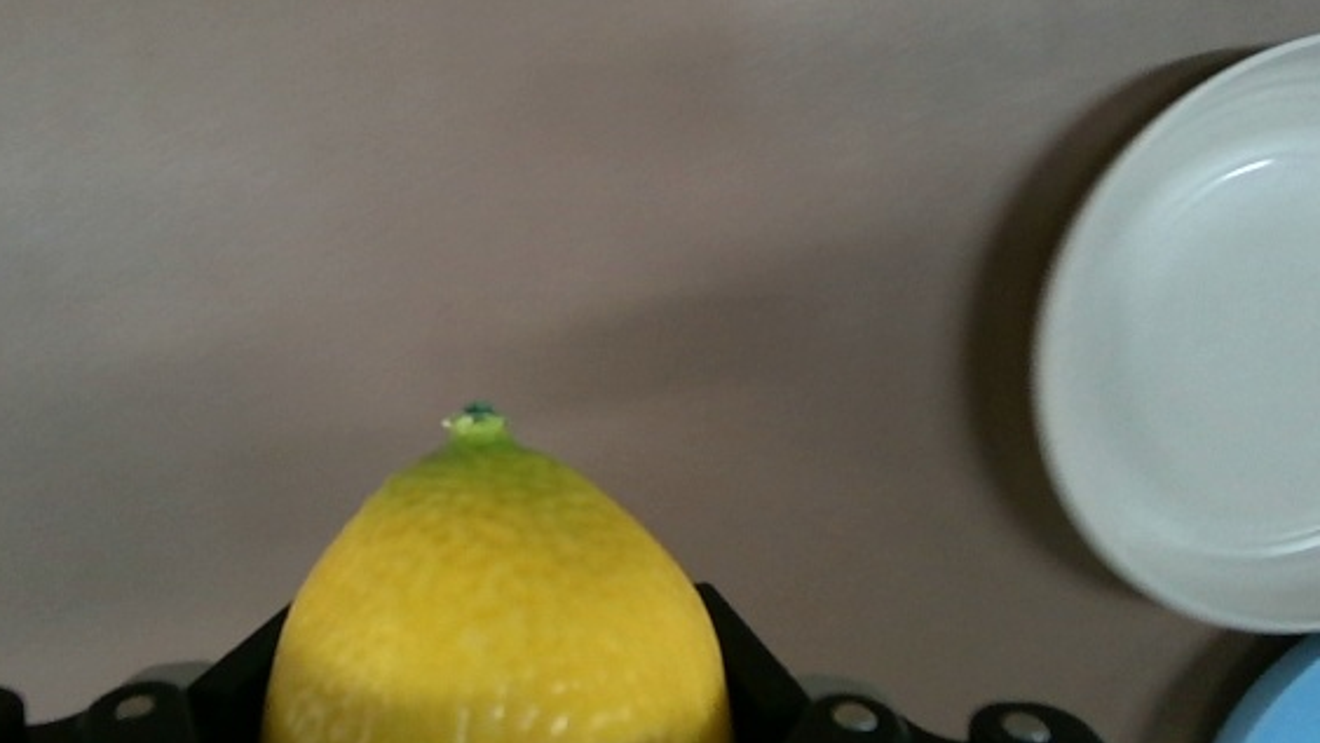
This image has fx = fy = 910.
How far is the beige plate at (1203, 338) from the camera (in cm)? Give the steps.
Actual size ≈ 16.6 cm
Edges: (1174, 104), (1174, 610)
Size in the image = 610 − 104 = 506 px
Depth = focal length × actual size / size in the image = 910 × 16.6 / 506 = 29.9 cm
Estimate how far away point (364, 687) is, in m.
0.100
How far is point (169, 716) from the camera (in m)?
0.104
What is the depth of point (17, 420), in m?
0.289
